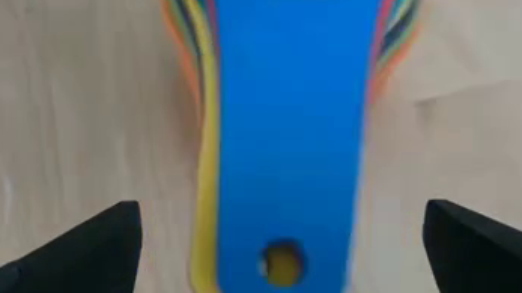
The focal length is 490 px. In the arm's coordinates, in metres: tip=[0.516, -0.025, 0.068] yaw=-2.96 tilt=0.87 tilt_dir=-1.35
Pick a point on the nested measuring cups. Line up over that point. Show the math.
Nested measuring cups: at (279, 89)
Where the gripper would land: (279, 223)
Offset right in the image: about 0.001 m
Offset up in the image: about 0.031 m
Image right, in the arm's axes = (cos(yaw), sin(yaw)) = (cos(-2.96), sin(-2.96)) = (-0.984, -0.181)
Image up, in the arm's axes = (-sin(yaw), cos(yaw)) = (0.181, -0.984)
Move = offset right * image right + offset up * image up = 0.001 * (-0.984, -0.181) + 0.031 * (0.181, -0.984) = (0.005, -0.031) m
New position = tip + move = (0.516, -0.025) + (0.005, -0.031) = (0.521, -0.056) m
Distance to move = sqrt(0.005^2 + (-0.031)^2) = 0.031 m
Lined up to begin with (within 0.02 m)? 0.031 >= 0.02, so no
